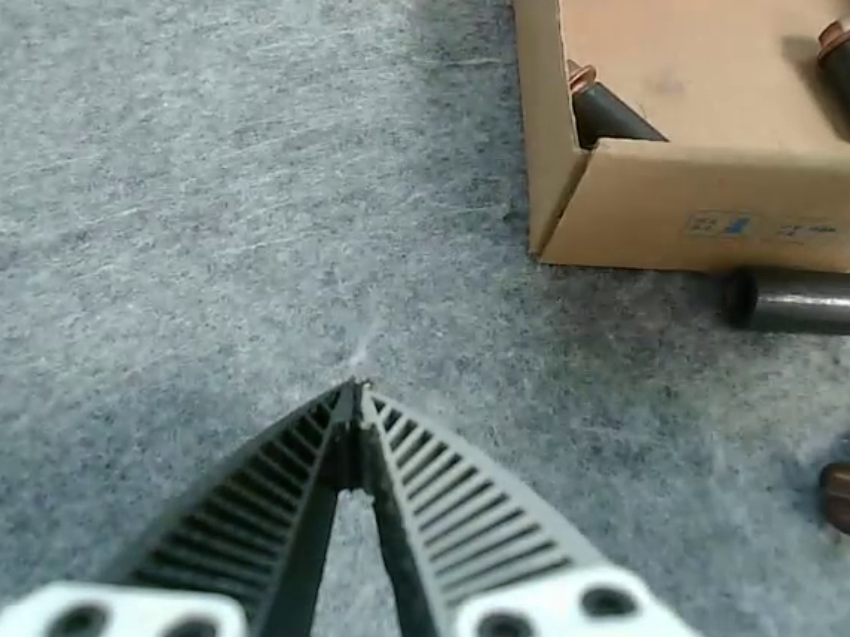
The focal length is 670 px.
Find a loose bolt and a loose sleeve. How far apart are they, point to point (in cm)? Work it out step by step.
Loose bolt: at (849, 499), depth ≈ 16.3 cm
Loose sleeve: at (797, 302), depth ≈ 18.1 cm
Difference across the image ≈ 4.8 cm
Depth difference = 18.1 - 16.3 = 1.8 cm
Total distance = sqrt(difference across the image^2 + depth difference^2) = sqrt(4.8^2 + 1.8^2) = 5.1 cm
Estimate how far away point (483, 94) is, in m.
0.229
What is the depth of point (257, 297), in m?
0.193
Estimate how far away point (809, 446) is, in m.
0.178
